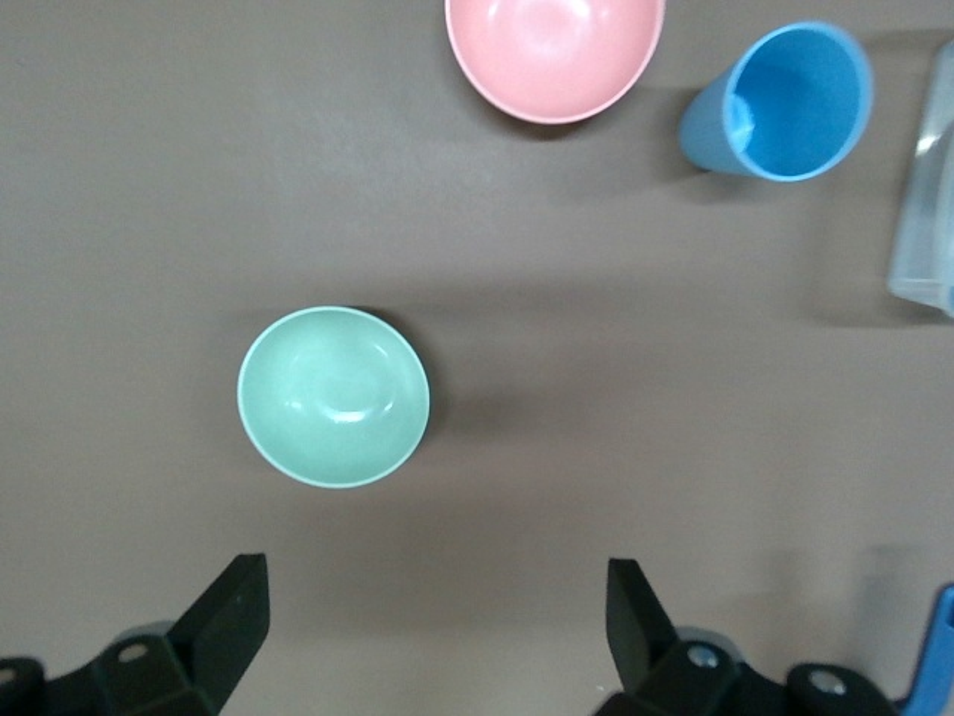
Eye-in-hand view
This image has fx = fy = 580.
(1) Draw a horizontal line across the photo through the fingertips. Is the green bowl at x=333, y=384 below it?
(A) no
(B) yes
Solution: (A) no
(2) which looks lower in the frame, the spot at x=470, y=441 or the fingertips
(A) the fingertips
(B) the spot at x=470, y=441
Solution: (A) the fingertips
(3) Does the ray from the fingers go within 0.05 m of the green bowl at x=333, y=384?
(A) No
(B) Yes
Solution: (A) No
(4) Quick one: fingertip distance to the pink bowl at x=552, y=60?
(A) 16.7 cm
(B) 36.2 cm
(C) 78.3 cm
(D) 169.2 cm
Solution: (B) 36.2 cm
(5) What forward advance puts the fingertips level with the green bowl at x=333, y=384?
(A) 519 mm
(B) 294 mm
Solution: (B) 294 mm
